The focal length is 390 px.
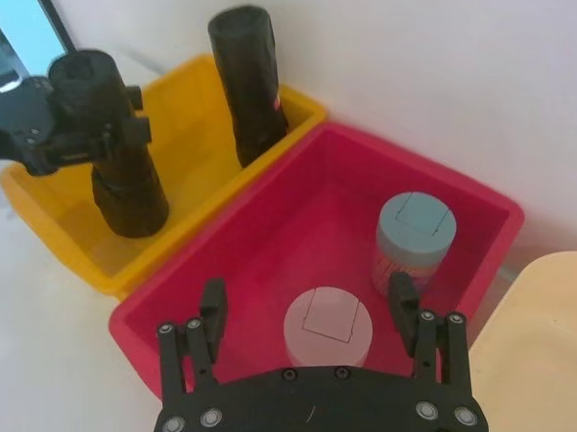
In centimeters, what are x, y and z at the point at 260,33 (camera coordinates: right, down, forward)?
(-2.0, -13.0, 27.2)

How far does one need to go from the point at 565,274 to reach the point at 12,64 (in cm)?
240.3

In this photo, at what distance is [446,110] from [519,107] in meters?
0.049

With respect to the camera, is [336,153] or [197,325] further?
[336,153]

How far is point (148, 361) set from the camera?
222 mm

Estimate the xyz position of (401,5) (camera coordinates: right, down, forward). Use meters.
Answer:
(0.074, -0.139, 0.250)

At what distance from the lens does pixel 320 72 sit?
337mm

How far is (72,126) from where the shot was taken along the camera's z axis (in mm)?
251

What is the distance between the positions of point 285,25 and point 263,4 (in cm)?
2.7

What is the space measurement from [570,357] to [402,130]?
0.677 ft

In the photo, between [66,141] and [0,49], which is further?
[0,49]

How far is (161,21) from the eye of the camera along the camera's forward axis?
0.458 metres

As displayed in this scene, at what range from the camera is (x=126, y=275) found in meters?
0.260

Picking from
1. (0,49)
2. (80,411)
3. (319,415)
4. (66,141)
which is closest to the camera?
(319,415)

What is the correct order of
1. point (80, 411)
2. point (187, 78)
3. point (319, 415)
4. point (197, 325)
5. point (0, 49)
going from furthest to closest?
point (0, 49), point (187, 78), point (80, 411), point (197, 325), point (319, 415)

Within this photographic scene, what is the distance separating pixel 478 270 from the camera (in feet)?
0.797

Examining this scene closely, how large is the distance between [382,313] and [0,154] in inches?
11.21

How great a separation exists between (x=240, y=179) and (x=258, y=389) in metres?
0.214

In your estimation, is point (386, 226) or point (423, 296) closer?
point (386, 226)

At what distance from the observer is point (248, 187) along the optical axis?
30.5 centimetres

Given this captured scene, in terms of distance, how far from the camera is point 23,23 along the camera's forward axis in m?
1.004

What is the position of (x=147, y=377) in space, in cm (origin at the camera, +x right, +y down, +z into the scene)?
(-8.0, 9.2, 21.7)

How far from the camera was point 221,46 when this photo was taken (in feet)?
0.894
